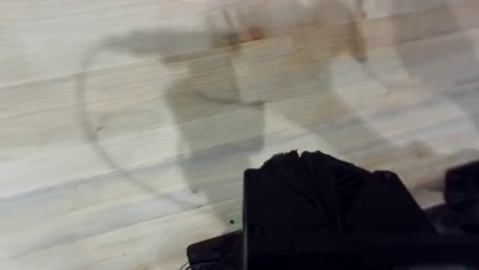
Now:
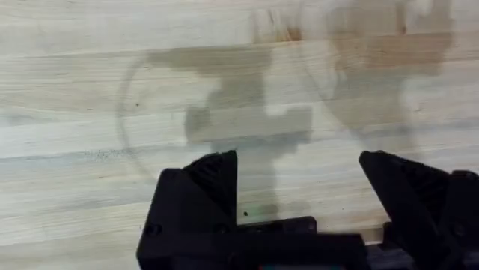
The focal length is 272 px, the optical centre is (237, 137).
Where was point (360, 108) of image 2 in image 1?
[330, 99]
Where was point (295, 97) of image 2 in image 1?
[265, 97]
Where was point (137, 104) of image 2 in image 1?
[98, 129]
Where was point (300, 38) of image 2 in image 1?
[262, 37]
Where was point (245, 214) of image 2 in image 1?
[232, 222]
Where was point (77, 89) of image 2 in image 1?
[28, 123]
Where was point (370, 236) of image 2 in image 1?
hidden
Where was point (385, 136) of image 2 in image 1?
[358, 123]
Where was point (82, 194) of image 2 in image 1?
[56, 231]
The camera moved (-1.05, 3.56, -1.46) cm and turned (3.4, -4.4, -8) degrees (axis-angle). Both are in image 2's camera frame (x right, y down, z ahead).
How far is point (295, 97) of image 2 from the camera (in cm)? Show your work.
Match in image 1: (265, 97)
Lens distortion: small
Without the rotation = (265, 97) rotated by (-3.4, 4.4, 8) degrees = (290, 119)
Parallax in y = 119 - 97 = 22 px
Pixels from centre = 119 - 137 = -18 px
Depth = (focal length · move down - pixels from centre · move ahead) / parallax = (272 · 3.56 - (-18) · (-1.46)) / 22 = (968.32 - 26.28) / 22 = 942.04 / 22 = 42.8 cm
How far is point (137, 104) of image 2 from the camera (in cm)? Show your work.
Match in image 1: (98, 129)
Lens distortion: small
Without the rotation = (98, 129) rotated by (-3.4, 4.4, 8) degrees = (125, 128)
Parallax in y = 128 - 104 = 24 px
Pixels from centre = 128 - 137 = -9 px
Depth = (focal length · move down - pixels from centre · move ahead) / parallax = (272 · 3.56 - (-9) · (-1.46)) / 24 = (968.32 - 13.14) / 24 = 955.18 / 24 = 39.8 cm
